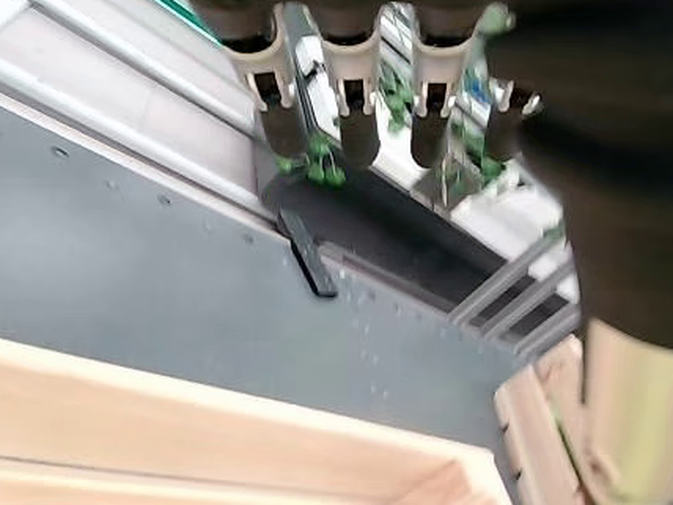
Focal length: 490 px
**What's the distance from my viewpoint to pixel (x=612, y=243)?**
0.058 m.

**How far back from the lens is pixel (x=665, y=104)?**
0.047 m.

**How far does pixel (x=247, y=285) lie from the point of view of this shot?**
0.488 m.

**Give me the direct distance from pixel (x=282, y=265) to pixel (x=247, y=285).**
0.066 m.

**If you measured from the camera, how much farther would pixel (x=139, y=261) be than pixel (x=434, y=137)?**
0.247 m.

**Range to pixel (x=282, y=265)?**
0.547 m.

